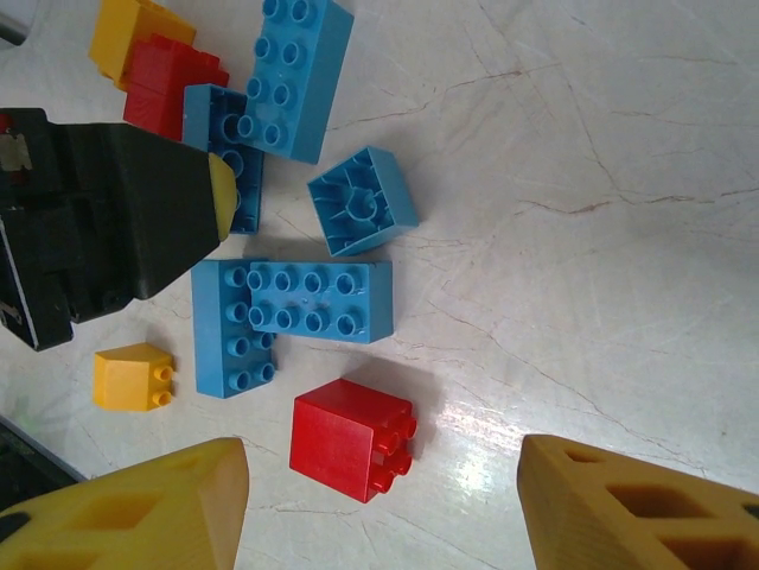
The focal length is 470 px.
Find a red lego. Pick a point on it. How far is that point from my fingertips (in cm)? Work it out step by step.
Where the fingertips would meet: pixel (381, 462), depth: about 9.3 cm
Red lego: pixel (354, 430), depth: about 17.5 cm
Forward = object depth - fingertip depth = 17.5 - 9.3 = 8.2 cm
Right of the fingertips: about -0.9 cm
Down from the fingertips: about 1.9 cm
Total distance = sqrt(forward^2 + right^2 + down^2) = sqrt(8.2^2 + (-0.9)^2 + 1.9^2) = 8.5 cm
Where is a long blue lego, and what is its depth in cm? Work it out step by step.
Location: (233, 353)
Opposite edges: (230, 260), (236, 394)
Span in the image = sqrt((236 - 230)^2 + (394 - 260)^2) = 134 px
True span: about 6.2 cm
Distance from the camera = focal length * true span / span in the image = 470 * 6.2 / 134 = 21.7 cm
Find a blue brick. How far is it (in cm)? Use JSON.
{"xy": [333, 302], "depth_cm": 19.0}
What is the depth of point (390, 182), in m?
0.175
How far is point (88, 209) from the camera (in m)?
0.149
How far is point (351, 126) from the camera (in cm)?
20.0
